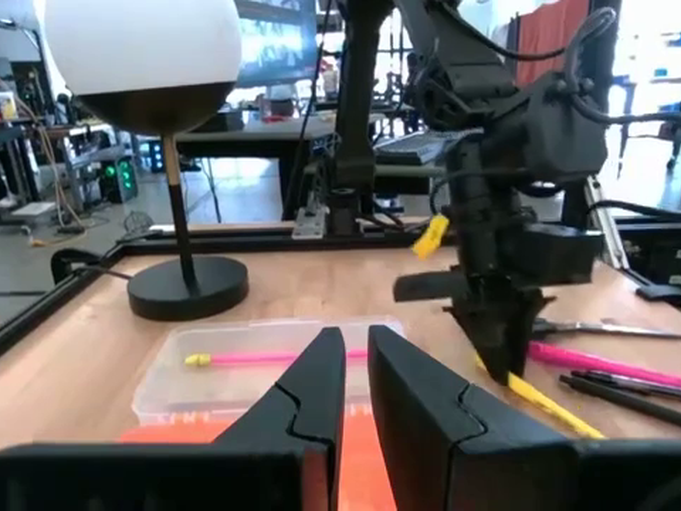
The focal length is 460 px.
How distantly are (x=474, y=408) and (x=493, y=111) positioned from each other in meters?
0.348

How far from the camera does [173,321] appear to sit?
529 millimetres

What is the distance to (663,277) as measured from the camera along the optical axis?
30.09 inches

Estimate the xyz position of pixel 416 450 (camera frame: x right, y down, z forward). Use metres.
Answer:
(0.012, 0.031, 0.074)

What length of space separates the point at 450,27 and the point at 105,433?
0.459 m

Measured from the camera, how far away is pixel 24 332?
50.1 centimetres

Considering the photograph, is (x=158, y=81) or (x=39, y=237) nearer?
(x=158, y=81)

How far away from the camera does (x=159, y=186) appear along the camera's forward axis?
4687 millimetres

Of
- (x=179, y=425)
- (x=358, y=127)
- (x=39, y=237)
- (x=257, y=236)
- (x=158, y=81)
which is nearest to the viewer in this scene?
(x=179, y=425)

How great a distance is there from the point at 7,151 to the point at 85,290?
14.432 feet

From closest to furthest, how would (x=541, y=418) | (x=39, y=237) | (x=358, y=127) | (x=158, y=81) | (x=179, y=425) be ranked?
1. (x=179, y=425)
2. (x=541, y=418)
3. (x=158, y=81)
4. (x=358, y=127)
5. (x=39, y=237)

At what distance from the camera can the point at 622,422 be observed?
1.176 feet

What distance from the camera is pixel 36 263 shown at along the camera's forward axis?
126.49 inches

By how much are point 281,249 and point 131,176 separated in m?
4.356

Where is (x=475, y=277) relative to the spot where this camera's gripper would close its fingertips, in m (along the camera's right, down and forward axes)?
(0.108, -0.002, 0.277)

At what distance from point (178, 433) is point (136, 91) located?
322mm

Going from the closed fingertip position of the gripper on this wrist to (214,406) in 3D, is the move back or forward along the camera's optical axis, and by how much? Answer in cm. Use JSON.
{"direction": "forward", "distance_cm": 22.9}

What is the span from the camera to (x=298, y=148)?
1.144 meters

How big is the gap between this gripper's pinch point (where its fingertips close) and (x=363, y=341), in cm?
34.3

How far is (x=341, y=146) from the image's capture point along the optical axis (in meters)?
0.676

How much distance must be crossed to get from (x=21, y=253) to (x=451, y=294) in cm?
402.4

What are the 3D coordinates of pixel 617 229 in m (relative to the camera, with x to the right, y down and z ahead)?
(0.434, -0.041, 0.750)

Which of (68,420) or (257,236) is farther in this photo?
(257,236)

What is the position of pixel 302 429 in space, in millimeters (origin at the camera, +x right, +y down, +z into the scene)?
(-5, 23, 60)

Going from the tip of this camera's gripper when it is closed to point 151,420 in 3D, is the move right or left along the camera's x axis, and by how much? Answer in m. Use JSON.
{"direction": "left", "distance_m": 0.137}

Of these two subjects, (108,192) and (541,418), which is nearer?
(541,418)

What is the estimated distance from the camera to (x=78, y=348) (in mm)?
475
